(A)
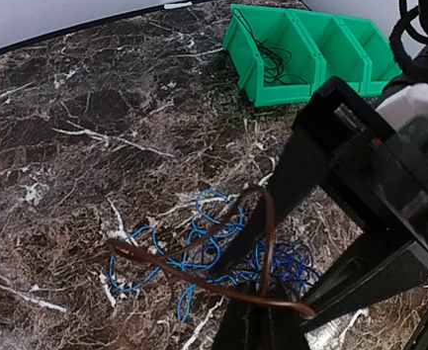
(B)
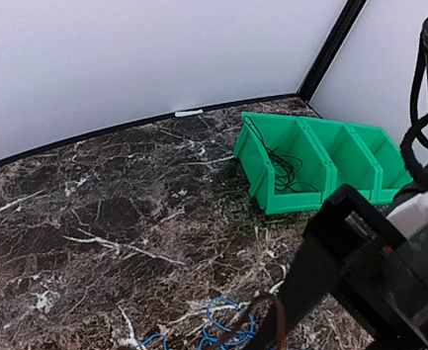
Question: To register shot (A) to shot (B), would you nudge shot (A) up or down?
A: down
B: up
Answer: A

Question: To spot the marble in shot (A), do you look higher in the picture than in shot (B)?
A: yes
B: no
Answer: A

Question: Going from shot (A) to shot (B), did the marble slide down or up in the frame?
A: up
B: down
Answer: B

